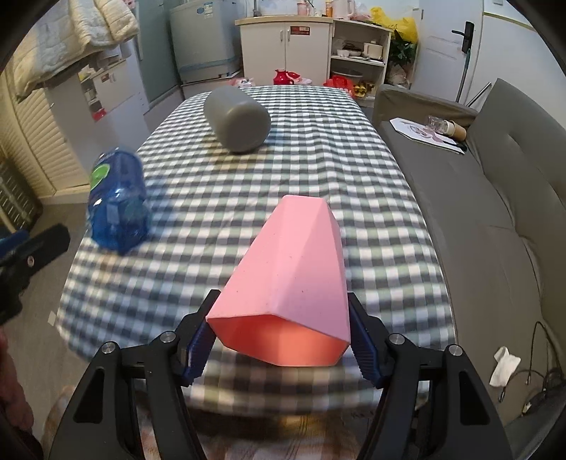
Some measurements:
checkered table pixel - column 283, row 170
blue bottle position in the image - column 119, row 202
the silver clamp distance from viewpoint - not in view
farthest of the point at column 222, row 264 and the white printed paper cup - no white printed paper cup visible
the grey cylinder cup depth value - 217 millimeters
